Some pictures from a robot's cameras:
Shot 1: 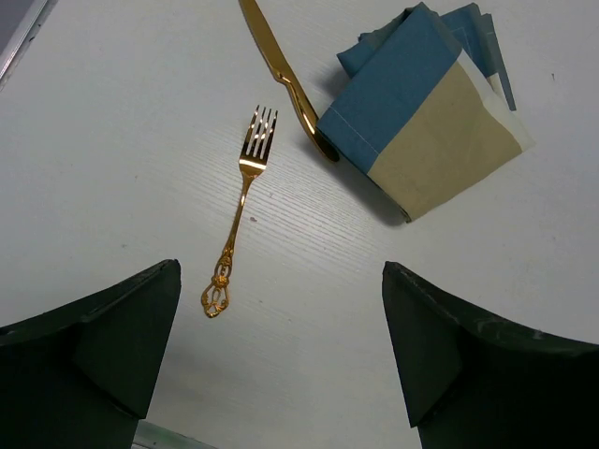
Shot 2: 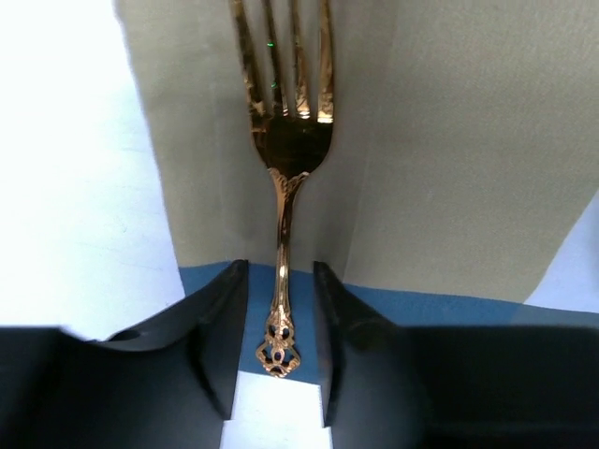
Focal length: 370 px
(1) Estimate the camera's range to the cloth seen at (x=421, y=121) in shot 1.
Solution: About 348 millimetres.
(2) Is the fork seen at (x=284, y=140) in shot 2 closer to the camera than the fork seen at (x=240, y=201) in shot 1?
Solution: Yes.
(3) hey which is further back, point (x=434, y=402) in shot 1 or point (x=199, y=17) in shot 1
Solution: Point (x=199, y=17) in shot 1.
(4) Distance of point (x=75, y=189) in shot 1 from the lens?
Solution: About 330 millimetres.
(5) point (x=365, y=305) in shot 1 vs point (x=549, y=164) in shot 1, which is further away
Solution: Point (x=549, y=164) in shot 1.
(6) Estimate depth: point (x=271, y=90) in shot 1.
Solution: About 372 millimetres.
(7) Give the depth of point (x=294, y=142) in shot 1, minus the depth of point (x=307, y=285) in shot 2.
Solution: 209 millimetres.
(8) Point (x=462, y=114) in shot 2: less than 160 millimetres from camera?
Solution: Yes.
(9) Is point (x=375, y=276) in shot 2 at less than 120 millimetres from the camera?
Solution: No.
